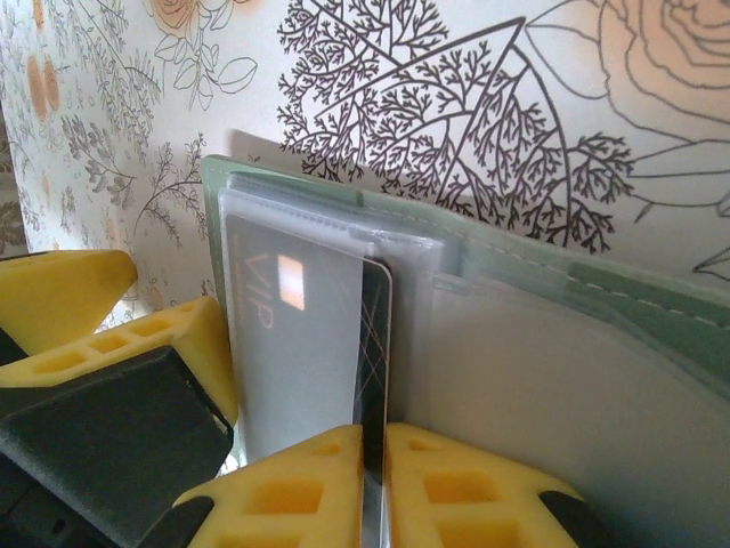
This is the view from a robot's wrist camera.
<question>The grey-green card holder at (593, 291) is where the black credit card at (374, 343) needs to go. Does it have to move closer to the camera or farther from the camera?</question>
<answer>Closer.</answer>
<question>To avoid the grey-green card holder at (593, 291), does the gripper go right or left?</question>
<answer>Left.</answer>
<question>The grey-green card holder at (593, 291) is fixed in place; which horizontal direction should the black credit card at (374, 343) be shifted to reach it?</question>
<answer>Right.</answer>
